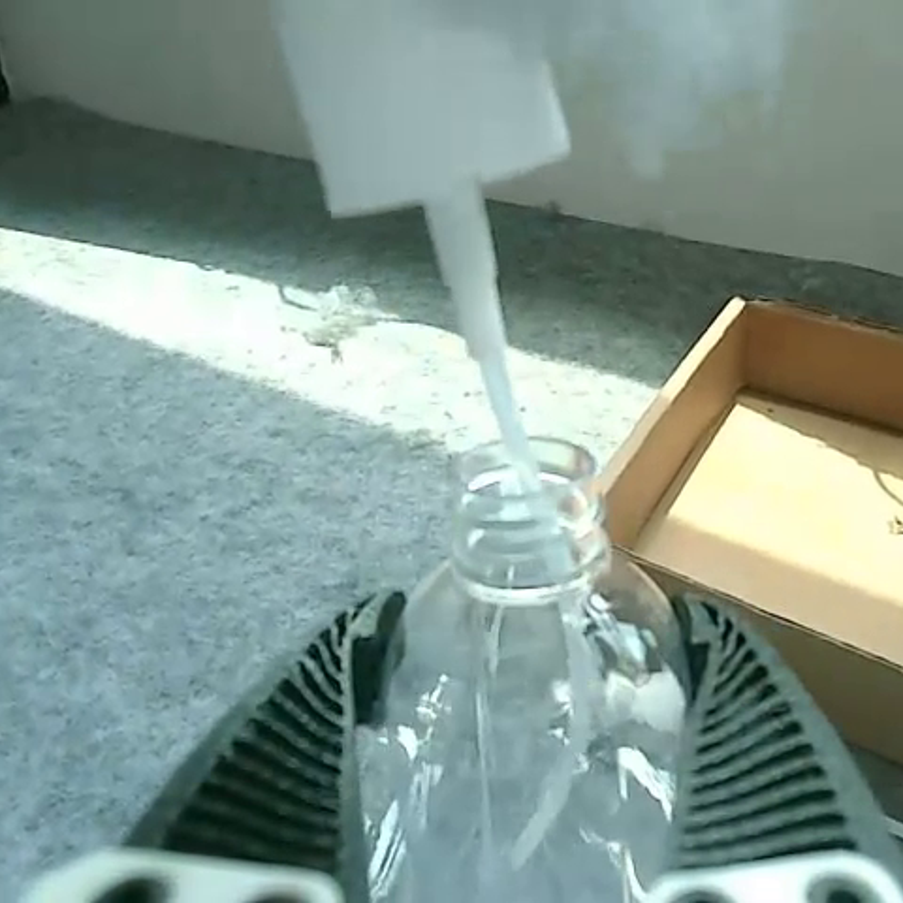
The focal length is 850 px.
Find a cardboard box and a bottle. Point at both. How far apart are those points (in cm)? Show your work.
Cardboard box: at (791, 478), depth ≈ 31.2 cm
Bottle: at (518, 760), depth ≈ 11.2 cm
Difference in the image plane ≈ 9.5 cm
Depth difference = 31.2 − 11.2 = 20.0 cm
Straight-line distance = √(difference in the image plane² + depth difference²) = √(9.5² + 20.0²) = 22.1 cm
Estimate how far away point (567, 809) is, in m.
0.111
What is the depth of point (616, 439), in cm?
33.4
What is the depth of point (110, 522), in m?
0.295
